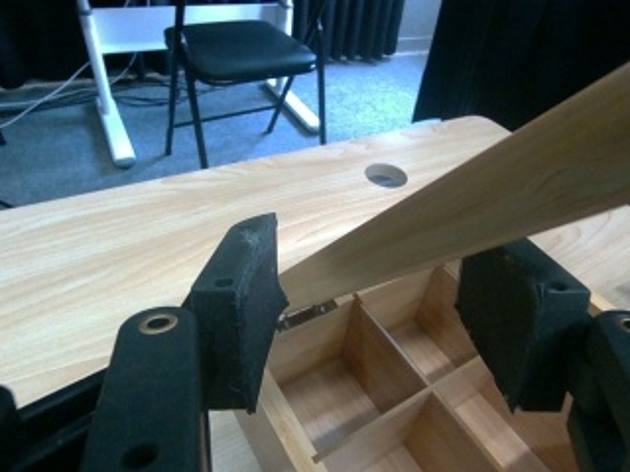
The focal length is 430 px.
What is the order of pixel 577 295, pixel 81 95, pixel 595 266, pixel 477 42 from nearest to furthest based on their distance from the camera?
1. pixel 577 295
2. pixel 595 266
3. pixel 477 42
4. pixel 81 95

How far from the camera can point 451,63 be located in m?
1.402

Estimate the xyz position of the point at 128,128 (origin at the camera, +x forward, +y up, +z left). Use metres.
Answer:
(1.645, 0.408, 0.705)

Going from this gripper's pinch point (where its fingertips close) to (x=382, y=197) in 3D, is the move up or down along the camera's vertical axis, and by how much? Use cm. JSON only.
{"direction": "up", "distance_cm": 4.9}

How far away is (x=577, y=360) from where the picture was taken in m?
0.071

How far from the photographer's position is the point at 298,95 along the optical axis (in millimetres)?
1950

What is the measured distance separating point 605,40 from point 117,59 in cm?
179.3

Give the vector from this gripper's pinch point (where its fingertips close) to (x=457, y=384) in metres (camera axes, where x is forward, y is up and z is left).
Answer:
(0.126, -0.077, -0.067)

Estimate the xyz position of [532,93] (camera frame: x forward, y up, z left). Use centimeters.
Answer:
(132.4, 45.3, -69.0)

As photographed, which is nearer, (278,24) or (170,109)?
(170,109)

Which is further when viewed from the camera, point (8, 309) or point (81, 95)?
point (81, 95)

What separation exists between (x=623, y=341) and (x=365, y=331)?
0.670 feet

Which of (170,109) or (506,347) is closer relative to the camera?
(506,347)

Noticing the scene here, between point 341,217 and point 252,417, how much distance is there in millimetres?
240

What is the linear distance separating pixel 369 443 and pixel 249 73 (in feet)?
3.609

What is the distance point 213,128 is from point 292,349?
1554mm

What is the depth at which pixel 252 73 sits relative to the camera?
45.46 inches

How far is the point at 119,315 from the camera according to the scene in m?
0.320

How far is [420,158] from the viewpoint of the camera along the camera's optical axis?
1.743 feet

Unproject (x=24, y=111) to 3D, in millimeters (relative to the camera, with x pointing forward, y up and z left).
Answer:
(1656, 476, 1103)

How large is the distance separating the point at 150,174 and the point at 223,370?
1.485m

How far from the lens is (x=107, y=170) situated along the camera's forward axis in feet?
4.734

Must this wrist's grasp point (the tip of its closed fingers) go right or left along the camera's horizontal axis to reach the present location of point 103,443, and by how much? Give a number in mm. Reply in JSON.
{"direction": "left", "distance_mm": 38}

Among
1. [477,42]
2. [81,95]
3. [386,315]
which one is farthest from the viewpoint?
[81,95]

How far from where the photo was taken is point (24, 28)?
1.668 meters

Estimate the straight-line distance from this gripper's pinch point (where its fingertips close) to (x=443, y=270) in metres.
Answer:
0.195

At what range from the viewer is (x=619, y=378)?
0.058m
